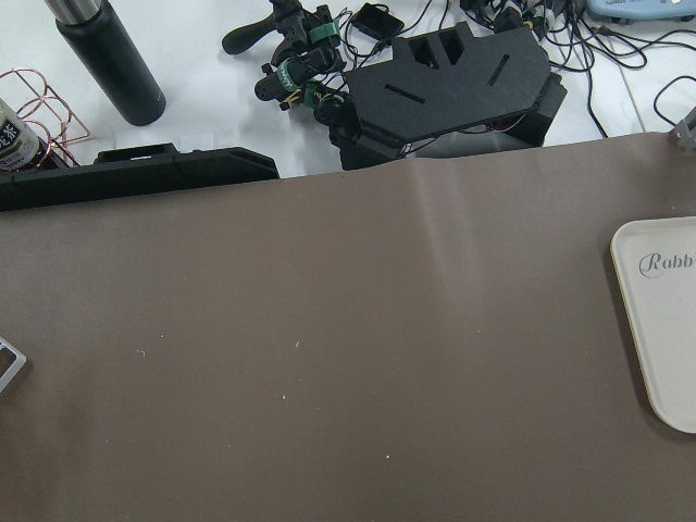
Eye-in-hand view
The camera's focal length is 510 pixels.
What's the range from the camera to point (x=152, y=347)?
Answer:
541mm.
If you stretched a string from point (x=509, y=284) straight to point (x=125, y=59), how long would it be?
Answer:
563mm.
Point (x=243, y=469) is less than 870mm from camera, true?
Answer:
Yes.
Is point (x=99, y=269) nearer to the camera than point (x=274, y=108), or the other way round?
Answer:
Point (x=99, y=269).
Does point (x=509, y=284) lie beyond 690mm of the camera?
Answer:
No.
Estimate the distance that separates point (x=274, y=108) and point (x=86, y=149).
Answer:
288mm.
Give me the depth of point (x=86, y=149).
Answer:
757mm.
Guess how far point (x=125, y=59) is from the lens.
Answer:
664mm.
